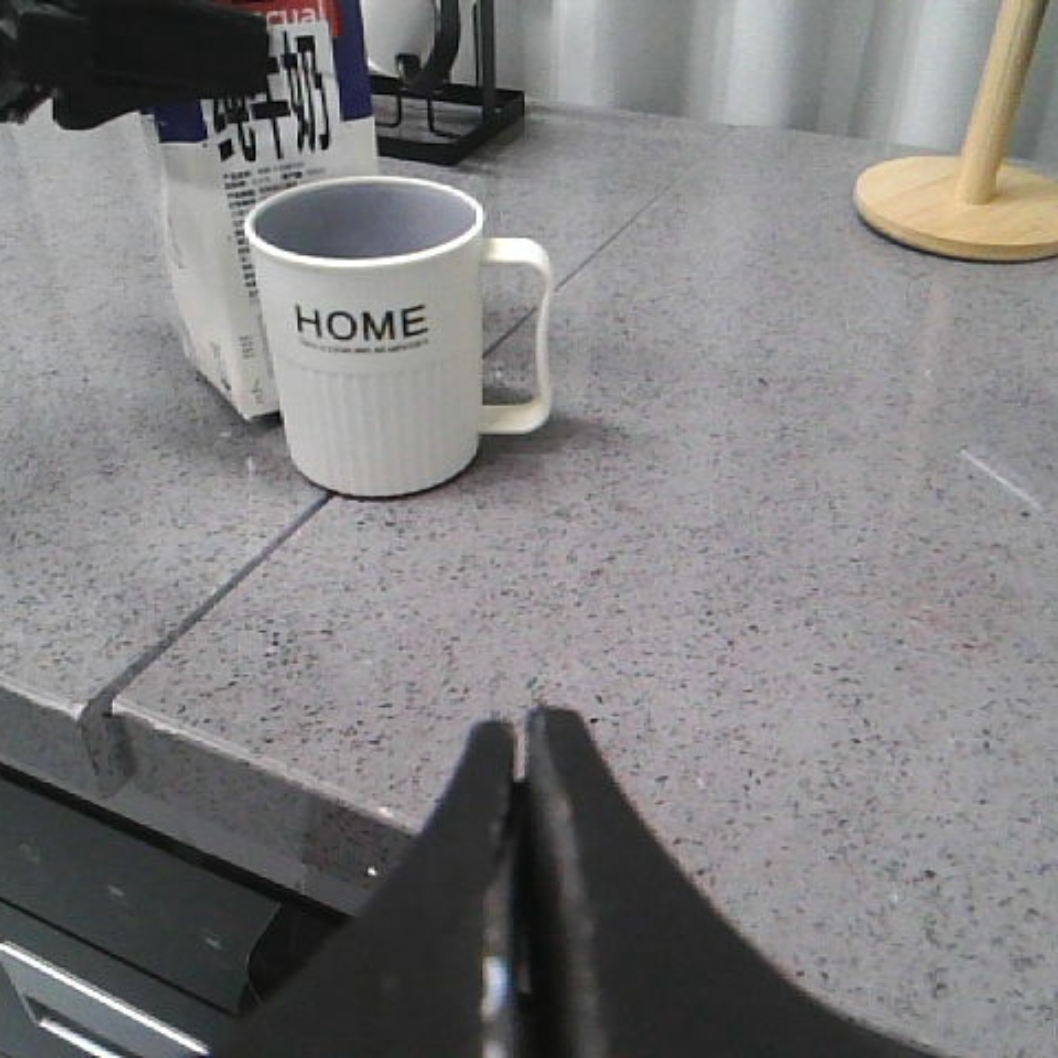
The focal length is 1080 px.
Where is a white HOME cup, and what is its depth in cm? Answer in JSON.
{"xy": [366, 263], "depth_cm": 34.3}
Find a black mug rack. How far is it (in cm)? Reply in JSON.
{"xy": [466, 115], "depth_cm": 75.4}
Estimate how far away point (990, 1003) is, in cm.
24.8
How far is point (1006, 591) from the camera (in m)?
0.362
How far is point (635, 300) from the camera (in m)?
0.541
